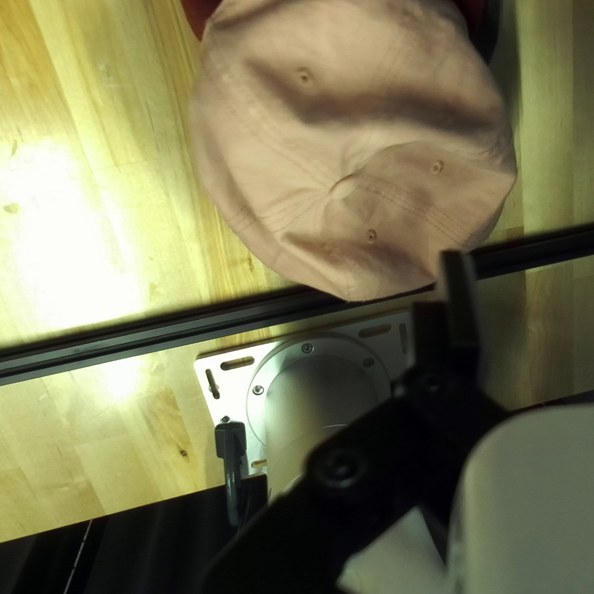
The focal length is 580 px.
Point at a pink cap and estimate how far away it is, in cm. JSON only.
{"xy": [352, 156], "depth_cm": 28.1}
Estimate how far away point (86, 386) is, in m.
0.479
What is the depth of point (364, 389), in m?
0.440
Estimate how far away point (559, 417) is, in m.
0.075
